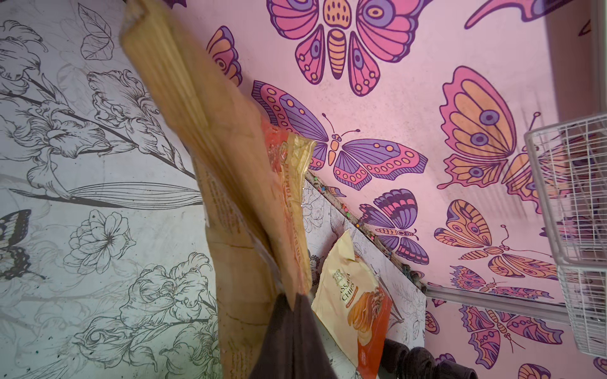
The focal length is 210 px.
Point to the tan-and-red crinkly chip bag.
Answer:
[296,193]

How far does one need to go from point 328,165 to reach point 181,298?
32.1 cm

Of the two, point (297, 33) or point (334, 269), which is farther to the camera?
point (334, 269)

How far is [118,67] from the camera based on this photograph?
270mm

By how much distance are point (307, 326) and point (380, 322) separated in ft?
1.791

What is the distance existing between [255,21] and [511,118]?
0.340m

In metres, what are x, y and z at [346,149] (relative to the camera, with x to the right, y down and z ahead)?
(0.095, -0.062, 0.388)

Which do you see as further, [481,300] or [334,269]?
[481,300]

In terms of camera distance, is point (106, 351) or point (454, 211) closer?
point (106, 351)

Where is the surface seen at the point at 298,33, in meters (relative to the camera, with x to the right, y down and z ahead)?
(0.006, -0.177, 0.262)

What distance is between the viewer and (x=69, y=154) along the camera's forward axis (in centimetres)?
22.9

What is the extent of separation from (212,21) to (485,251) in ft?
2.284

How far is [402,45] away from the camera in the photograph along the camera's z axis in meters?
0.240

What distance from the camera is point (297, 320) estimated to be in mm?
77

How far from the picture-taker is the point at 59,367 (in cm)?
20.3

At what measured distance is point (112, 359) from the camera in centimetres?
22.6

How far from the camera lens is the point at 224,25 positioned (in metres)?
0.284

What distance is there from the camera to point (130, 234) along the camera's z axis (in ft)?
0.825
